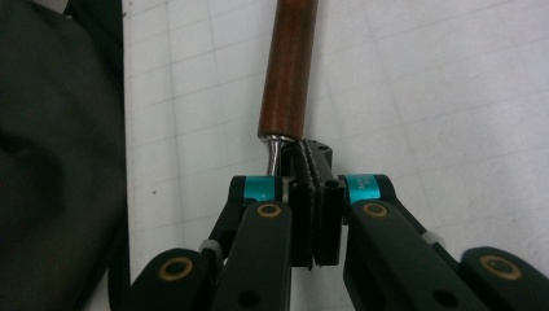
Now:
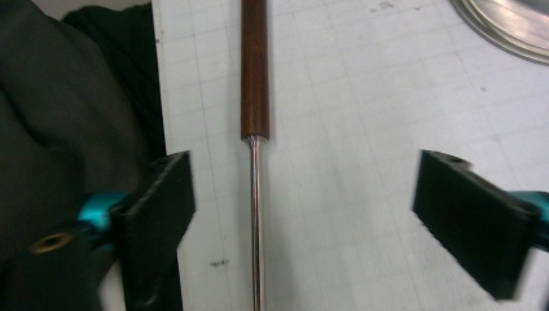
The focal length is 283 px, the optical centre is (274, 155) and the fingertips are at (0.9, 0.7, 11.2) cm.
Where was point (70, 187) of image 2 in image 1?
[41, 196]
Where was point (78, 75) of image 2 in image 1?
[60, 68]
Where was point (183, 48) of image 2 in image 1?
[152, 21]
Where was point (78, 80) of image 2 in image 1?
[59, 74]
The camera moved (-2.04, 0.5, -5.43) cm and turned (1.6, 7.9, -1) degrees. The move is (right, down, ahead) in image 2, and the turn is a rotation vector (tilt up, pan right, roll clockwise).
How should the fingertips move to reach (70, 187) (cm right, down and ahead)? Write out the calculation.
Match in image 1: (41, 196)
Lens distortion: small
Corrected for the turn = (41, 196) rotated by (-1.6, -7.9, 1) degrees = (-36, 205)
Disparity in x = -36 - 70 = -106 px
Pixels from centre = -36 - 274 = -310 px
Depth = (focal length * move right - pixels from centre * move ahead) / disparity = (283 * (-2.04) - (-310) * (-5.43)) / (-106) = (-577.32 - 1683.3) / (-106) = -2260.62 / (-106) = 21.3 cm
Right of the camera ~ -15.5 cm
Down from the camera ~ 2.5 cm
Offset = (right, down, depth) - fingertips = (-15.5, 2.5, 21.3) - (0.9, 0.7, 11.2) = (-16.4, 1.8, 10.1) cm
Is that point where the fingertips would close? no
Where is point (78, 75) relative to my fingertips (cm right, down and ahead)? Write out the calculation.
Match in image 1: (60, 68)
Lens distortion: small
Corrected for the turn = (60, 68) rotated by (-1.6, -7.9, 1) degrees = (-5, 62)
Disparity in x = -5 - 78 = -83 px
Pixels from centre = -5 - 274 = -279 px
Depth = (focal length * move right - pixels from centre * move ahead) / disparity = (283 * (-2.04) - (-279) * (-5.43)) / (-83) = (-577.32 - 1514.97) / (-83) = -2092.29 / (-83) = 25.2 cm
Right of the camera ~ -17.7 cm
Down from the camera ~ -7.2 cm
Offset = (right, down, depth) - fingertips = (-17.7, -7.2, 25.2) - (0.9, 0.7, 11.2) = (-18.6, -7.9, 14.0) cm
Is that point where the fingertips would close? no
